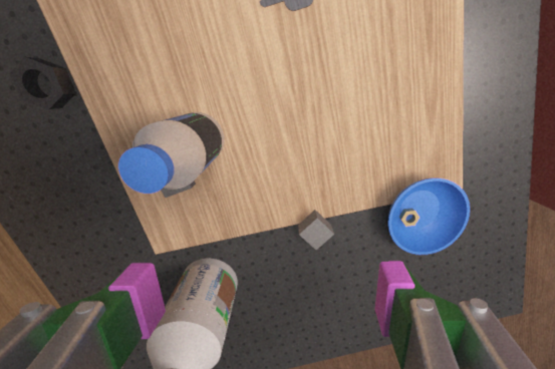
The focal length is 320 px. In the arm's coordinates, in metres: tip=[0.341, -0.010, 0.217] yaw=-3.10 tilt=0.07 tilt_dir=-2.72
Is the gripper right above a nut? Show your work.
Nut: pixel (411, 220)
Going straight down, the gripper lands at: (279, 153)
Error right in the picture ≈ 0.158 m
Error up in the picture ≈ -0.081 m
Picture right, in the arm's axes = (cos(yaw), sin(yaw)) = (cos(-3.10), sin(-3.10)) = (-0.999, -0.042)
Picture up, in the arm's axes = (-sin(yaw), cos(yaw)) = (0.042, -0.999)
Move = error right × picture right + error up × picture up = 0.158 × (-0.999, -0.042) + (-0.081) × (0.042, -0.999) = (-0.161, 0.074) m
New position = tip + move = (0.341, -0.010) + (-0.161, 0.074) = (0.180, 0.064) m
Distance to move = √((-0.161)² + 0.074²) = 0.177 m
Lined up (within 0.02 m)? 0.177 ≥ 0.02, so no
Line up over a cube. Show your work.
Cube: pixel (315, 230)
Going straight down, the gripper lands at: (279, 153)
Error right in the picture ≈ 0.038 m
Error up in the picture ≈ -0.082 m
Picture right, in the arm's axes = (cos(yaw), sin(yaw)) = (cos(-3.10), sin(-3.10)) = (-0.999, -0.042)
Picture up, in the arm's axes = (-sin(yaw), cos(yaw)) = (0.042, -0.999)
Move = error right × picture right + error up × picture up = 0.038 × (-0.999, -0.042) + (-0.082) × (0.042, -0.999) = (-0.041, 0.080) m
New position = tip + move = (0.341, -0.010) + (-0.041, 0.080) = (0.300, 0.070) m
Distance to move = √((-0.041)² + 0.080²) = 0.090 m
Lined up already (within 0.02 m)? 0.090 ≥ 0.02, so no
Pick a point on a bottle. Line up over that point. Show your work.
Bottle: pixel (172, 152)
Going straight down, the gripper lands at: (279, 153)
Error right in the picture ≈ -0.071 m
Error up in the picture ≈ 0.026 m
Picture right, in the arm's axes = (cos(yaw), sin(yaw)) = (cos(-3.10), sin(-3.10)) = (-0.999, -0.042)
Picture up, in the arm's axes = (-sin(yaw), cos(yaw)) = (0.042, -0.999)
Move = error right × picture right + error up × picture up = -0.071 × (-0.999, -0.042) + 0.026 × (0.042, -0.999) = (0.072, -0.023) m
New position = tip + move = (0.341, -0.010) + (0.072, -0.023) = (0.413, -0.033) m
Distance to move = √(0.072² + (-0.023)²) = 0.076 m
Lined up already (within 0.02 m)? 0.076 ≥ 0.02, so no
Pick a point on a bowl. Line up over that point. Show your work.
Bowl: pixel (434, 214)
Going straight down, the gripper lands at: (279, 153)
Error right in the picture ≈ 0.187 m
Error up in the picture ≈ -0.077 m
Picture right, in the arm's axes = (cos(yaw), sin(yaw)) = (cos(-3.10), sin(-3.10)) = (-0.999, -0.042)
Picture up, in the arm's axes = (-sin(yaw), cos(yaw)) = (0.042, -0.999)
Move = error right × picture right + error up × picture up = 0.187 × (-0.999, -0.042) + (-0.077) × (0.042, -0.999) = (-0.190, 0.069) m
New position = tip + move = (0.341, -0.010) + (-0.190, 0.069) = (0.151, 0.059) m
Distance to move = √((-0.190)² + 0.069²) = 0.202 m
Lined up already (within 0.02 m)? 0.202 ≥ 0.02, so no
